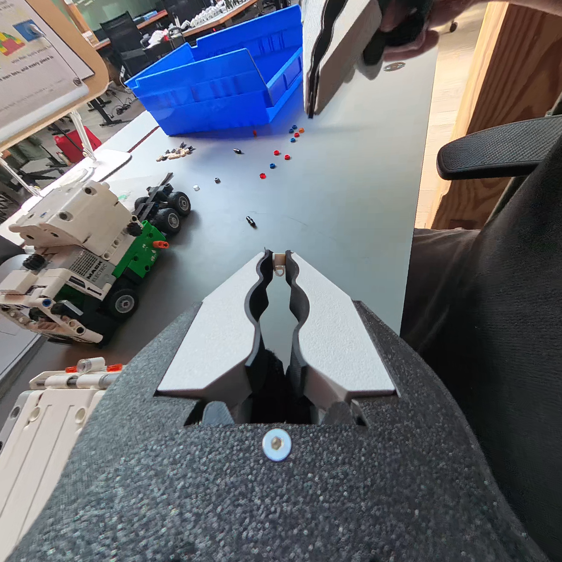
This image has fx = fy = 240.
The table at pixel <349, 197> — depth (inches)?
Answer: about 9.8 in
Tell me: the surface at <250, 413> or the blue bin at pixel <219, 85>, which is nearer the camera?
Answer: the surface at <250, 413>
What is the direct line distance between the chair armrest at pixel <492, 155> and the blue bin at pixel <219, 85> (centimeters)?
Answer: about 40.6 cm
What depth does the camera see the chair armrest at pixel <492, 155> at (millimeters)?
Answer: about 286 mm
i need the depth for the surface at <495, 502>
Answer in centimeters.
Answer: about 4.5 cm
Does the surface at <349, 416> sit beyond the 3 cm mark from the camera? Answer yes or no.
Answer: yes
